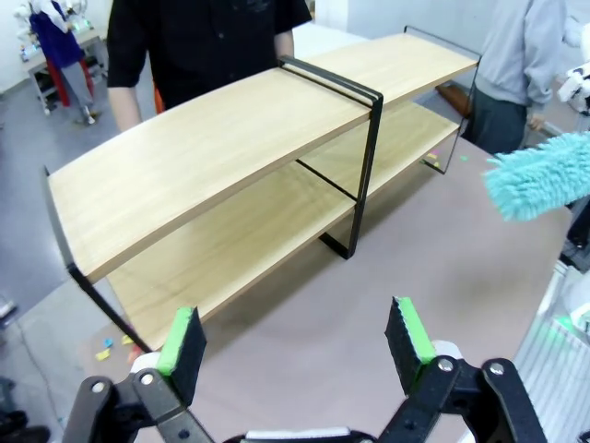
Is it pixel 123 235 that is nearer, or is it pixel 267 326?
pixel 123 235

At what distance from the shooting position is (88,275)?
0.837ft

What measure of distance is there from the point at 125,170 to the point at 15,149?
3.59 meters

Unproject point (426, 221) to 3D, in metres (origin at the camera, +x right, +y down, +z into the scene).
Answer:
(0.308, -0.010, 0.742)

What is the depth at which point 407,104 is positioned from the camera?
0.79 meters

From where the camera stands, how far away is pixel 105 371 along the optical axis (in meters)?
0.50

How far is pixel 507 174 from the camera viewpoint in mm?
407

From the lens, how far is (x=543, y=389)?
1.890 ft

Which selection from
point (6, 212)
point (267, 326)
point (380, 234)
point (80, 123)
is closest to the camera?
point (267, 326)

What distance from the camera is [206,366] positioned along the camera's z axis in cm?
52.9

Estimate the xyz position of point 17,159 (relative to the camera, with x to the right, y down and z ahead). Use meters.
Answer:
(-2.738, -0.662, 2.429)

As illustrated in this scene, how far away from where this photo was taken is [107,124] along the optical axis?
2.71m

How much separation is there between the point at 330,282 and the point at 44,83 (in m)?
4.17

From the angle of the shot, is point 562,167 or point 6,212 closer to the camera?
point 562,167

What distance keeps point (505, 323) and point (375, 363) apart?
29.3 cm

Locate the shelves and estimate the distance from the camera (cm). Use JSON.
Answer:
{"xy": [250, 138], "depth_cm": 37.6}

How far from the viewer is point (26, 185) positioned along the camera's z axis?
215.3 cm

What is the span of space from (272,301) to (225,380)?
0.569ft
